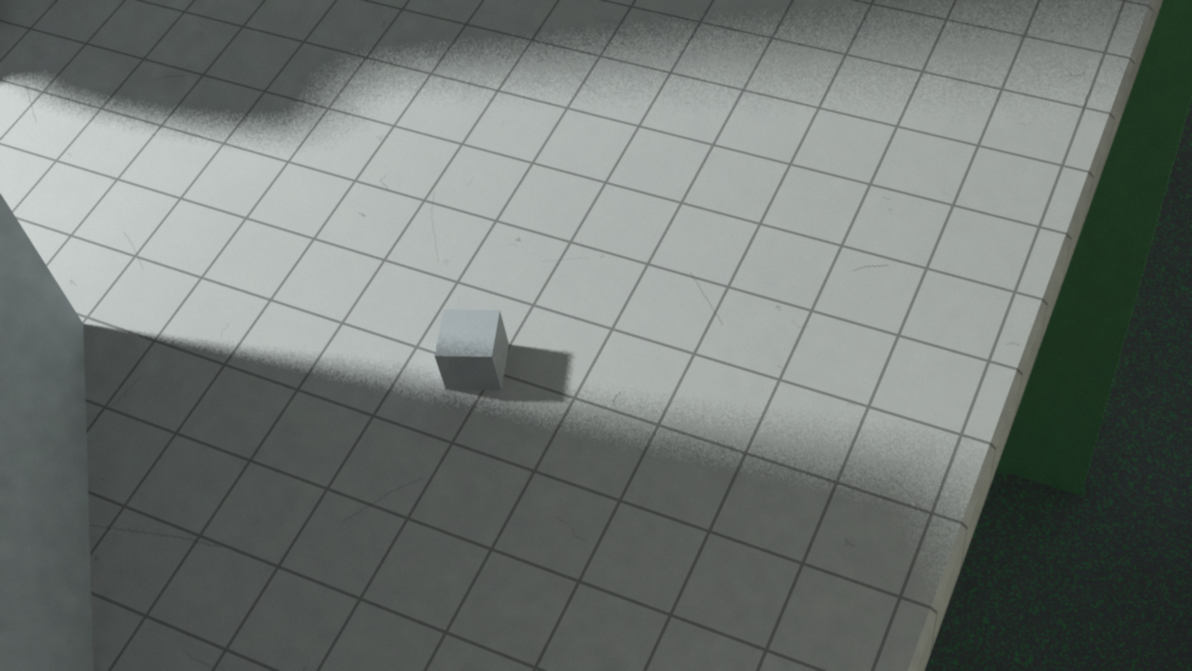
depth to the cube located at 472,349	48.2 cm.
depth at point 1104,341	131.3 cm.
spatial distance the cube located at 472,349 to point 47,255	18.0 cm.
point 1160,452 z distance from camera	152.7 cm.
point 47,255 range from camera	55.4 cm.
